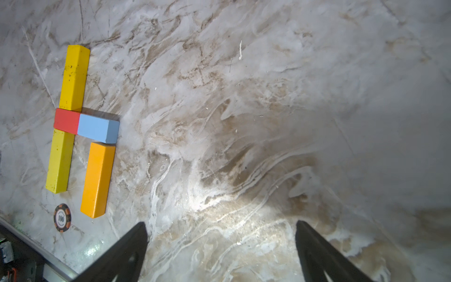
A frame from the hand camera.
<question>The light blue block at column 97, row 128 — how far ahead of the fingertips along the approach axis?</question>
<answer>Looks like 5.0 inches.</answer>
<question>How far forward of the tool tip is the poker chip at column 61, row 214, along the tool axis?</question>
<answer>About 4.3 inches, forward only.</answer>
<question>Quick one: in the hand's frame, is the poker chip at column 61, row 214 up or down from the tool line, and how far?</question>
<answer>The gripper's vertical error to the poker chip at column 61, row 214, expressed in its own frame, is 4.8 inches down.</answer>
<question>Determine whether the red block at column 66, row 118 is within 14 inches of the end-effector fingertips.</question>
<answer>yes</answer>
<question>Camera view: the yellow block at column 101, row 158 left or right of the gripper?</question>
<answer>I'd say left.</answer>
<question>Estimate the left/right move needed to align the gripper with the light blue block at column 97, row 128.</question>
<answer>For the light blue block at column 97, row 128: 6.5 inches to the left.</answer>
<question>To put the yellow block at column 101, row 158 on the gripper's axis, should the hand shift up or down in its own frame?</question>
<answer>For pointing at the yellow block at column 101, row 158, the required vertical shift in the gripper frame is down.</answer>
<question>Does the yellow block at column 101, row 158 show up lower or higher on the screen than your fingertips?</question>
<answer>The yellow block at column 101, row 158 is higher in the photo.</answer>
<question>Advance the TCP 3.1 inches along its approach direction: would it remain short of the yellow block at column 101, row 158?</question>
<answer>yes</answer>
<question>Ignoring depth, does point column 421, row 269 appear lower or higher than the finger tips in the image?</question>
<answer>In the image, point column 421, row 269 appears lower than the finger tips.</answer>
